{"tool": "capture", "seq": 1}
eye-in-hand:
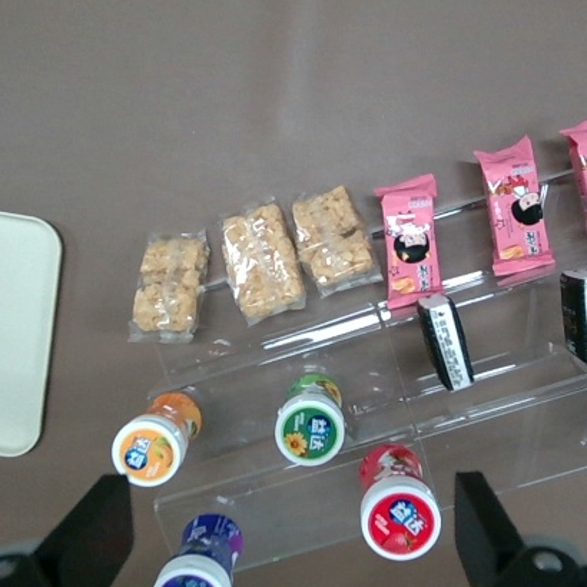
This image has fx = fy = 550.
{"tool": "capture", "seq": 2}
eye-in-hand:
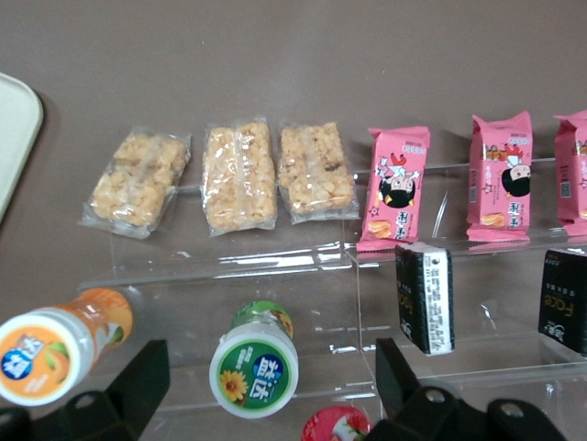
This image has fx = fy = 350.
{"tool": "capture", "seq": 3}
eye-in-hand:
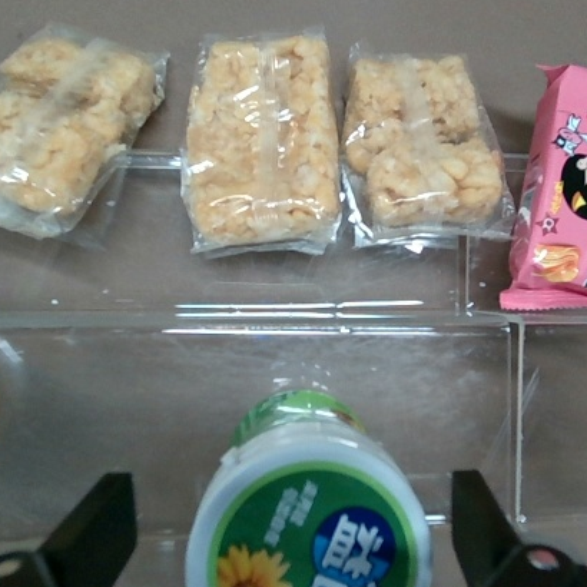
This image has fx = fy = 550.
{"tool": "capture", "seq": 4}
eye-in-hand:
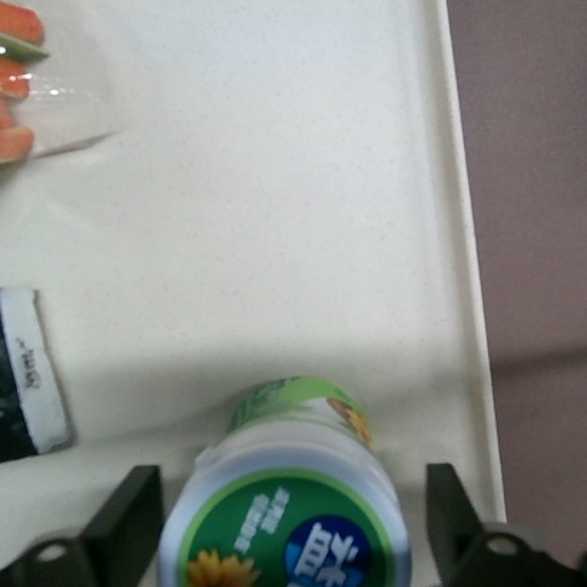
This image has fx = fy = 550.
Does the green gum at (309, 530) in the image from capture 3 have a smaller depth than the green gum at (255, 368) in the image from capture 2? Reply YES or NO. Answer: YES
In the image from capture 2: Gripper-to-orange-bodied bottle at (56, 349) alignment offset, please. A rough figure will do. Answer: Left 5 inches, down 1 inch
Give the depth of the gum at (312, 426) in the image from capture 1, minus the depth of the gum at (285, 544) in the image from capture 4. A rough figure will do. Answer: 13 inches
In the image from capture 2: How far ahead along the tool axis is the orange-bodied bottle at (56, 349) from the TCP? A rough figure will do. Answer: 2 inches
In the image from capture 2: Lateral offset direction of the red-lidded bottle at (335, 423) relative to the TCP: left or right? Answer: Right
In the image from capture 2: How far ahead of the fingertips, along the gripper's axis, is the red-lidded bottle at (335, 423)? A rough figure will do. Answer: 2 inches
